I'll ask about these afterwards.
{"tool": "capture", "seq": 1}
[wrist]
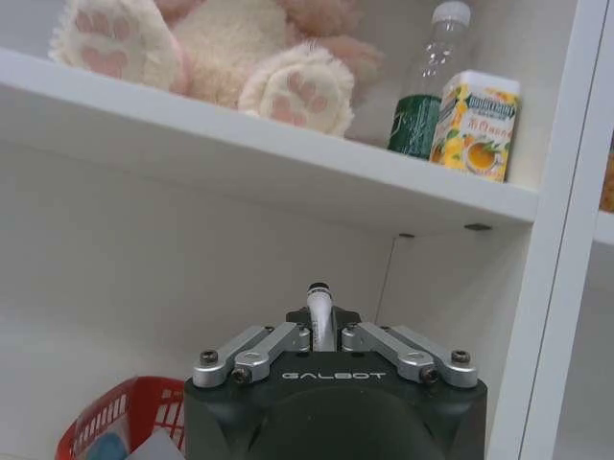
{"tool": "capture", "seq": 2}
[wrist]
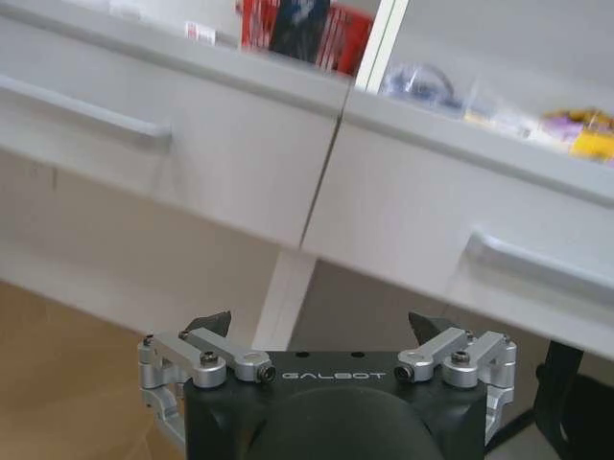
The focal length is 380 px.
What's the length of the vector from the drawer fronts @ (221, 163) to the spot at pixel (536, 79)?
68.1cm
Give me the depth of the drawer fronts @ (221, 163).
34.0cm
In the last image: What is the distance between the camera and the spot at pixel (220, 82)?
32.0cm
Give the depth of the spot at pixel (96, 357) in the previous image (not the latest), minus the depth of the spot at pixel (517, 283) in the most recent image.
8.6cm
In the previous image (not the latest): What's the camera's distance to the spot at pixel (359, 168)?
20.1cm
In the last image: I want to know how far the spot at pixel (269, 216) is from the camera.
34.9cm
